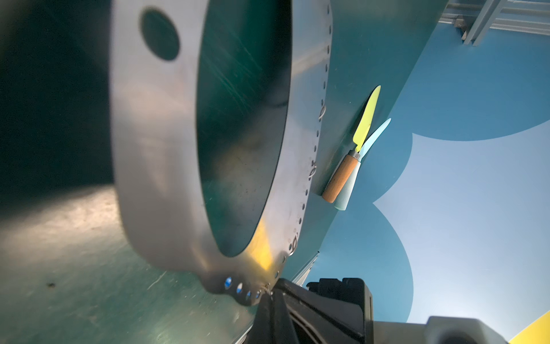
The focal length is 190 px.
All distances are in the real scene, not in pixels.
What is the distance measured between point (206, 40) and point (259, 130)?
0.06 metres

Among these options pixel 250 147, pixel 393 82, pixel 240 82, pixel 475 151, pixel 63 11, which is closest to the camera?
pixel 63 11

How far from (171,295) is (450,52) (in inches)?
28.25

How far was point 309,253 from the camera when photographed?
1.795 feet

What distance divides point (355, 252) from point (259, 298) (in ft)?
1.84

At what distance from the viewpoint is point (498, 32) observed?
1.413ft

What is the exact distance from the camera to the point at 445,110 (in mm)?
488

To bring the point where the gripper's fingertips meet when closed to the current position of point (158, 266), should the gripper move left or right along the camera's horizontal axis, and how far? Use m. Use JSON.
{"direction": "left", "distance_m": 0.063}

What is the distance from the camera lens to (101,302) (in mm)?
92

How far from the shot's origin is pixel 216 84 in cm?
8.6

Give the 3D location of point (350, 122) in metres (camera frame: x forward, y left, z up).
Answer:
(0.276, -0.114, 0.089)

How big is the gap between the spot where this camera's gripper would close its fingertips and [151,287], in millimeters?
73

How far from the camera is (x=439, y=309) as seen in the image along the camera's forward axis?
0.54m

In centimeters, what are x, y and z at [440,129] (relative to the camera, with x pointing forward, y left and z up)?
(49.9, -43.8, 14.7)

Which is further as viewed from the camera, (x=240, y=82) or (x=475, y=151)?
(x=475, y=151)

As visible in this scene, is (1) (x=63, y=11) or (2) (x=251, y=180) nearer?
(1) (x=63, y=11)

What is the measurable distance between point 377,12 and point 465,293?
2.211ft

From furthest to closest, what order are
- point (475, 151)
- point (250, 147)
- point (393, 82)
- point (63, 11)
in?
point (475, 151) > point (393, 82) > point (250, 147) > point (63, 11)

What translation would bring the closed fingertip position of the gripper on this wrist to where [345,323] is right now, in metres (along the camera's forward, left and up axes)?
(0.058, -0.060, -0.047)

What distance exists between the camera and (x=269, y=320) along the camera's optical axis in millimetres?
74

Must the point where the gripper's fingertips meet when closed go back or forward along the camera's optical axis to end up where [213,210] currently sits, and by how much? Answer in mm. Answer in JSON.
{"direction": "forward", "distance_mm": 30}

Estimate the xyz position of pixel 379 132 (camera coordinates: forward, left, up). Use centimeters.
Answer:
(40.4, -22.8, 11.2)

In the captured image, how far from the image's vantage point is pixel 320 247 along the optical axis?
706mm

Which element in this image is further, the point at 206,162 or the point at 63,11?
the point at 206,162

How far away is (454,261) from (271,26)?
69.6 cm

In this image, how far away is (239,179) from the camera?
132mm

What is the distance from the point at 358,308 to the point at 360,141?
23.7 cm
